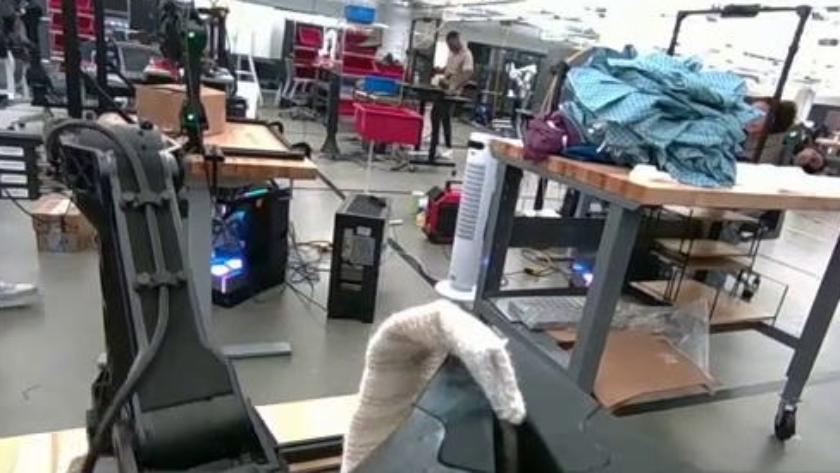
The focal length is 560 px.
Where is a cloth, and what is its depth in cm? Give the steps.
Location: (658, 110)
Opposite edges: (566, 85), (745, 137)
Span in the image = sqrt((745 - 566)^2 + (137 - 85)^2) = 186 px
Actual span: about 57.8 cm
Distance = focal length * actual span / span in the image = 560 * 57.8 / 186 = 174.0 cm
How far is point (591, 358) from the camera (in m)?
1.653
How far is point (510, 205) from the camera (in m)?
2.041
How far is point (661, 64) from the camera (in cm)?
167.8
